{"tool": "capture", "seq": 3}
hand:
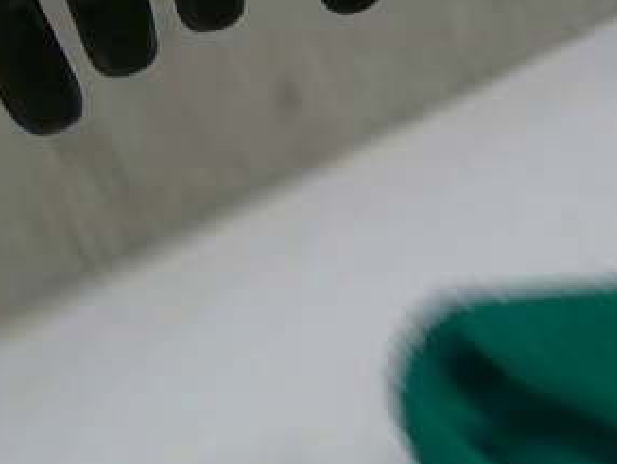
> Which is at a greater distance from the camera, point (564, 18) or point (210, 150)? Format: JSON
{"value": "point (564, 18)"}
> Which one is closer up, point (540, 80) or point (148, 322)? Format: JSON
{"value": "point (148, 322)"}
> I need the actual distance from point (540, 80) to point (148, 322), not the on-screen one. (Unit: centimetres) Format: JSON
{"value_cm": 44.0}
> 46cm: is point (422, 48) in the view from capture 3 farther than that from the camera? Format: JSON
{"value": true}
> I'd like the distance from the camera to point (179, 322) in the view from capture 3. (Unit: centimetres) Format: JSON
{"value_cm": 55.2}
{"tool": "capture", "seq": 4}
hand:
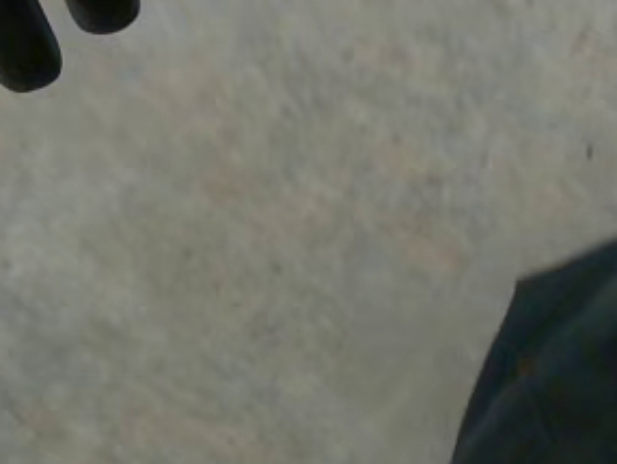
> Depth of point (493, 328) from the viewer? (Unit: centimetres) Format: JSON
{"value_cm": 49.7}
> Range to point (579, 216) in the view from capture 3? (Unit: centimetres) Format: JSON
{"value_cm": 47.5}
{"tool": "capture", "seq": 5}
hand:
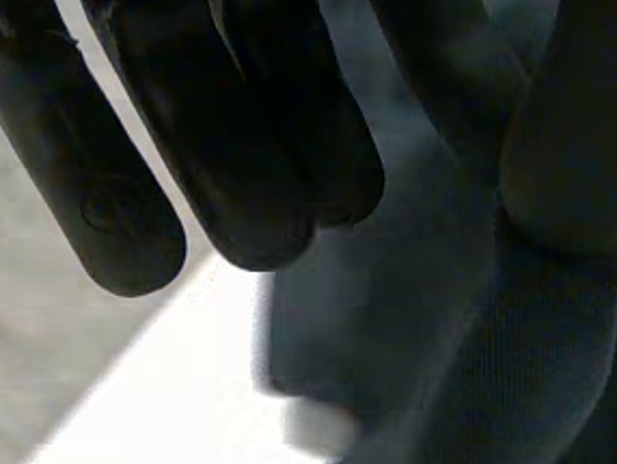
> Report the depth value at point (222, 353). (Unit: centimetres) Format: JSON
{"value_cm": 54.2}
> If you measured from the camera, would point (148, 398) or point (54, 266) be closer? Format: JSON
{"value": "point (148, 398)"}
